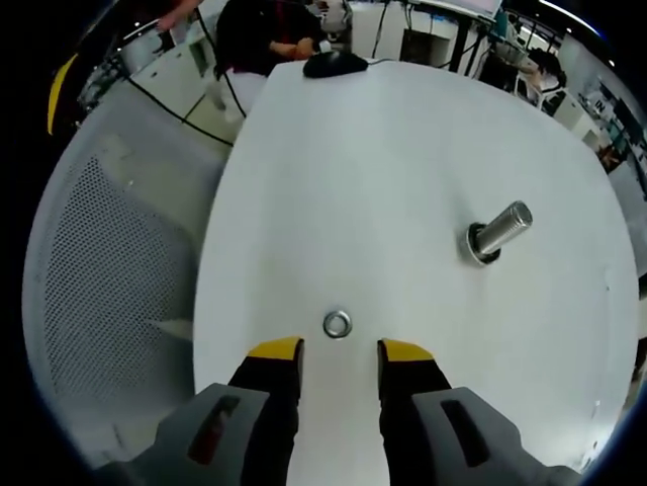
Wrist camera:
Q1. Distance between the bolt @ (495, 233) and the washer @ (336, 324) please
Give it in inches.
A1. roughly 4.8 inches

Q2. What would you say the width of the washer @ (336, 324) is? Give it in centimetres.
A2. roughly 1.9 centimetres

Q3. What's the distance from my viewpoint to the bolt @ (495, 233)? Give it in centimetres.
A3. roughly 10.9 centimetres

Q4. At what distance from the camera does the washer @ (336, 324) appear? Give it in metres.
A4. roughly 0.134 metres

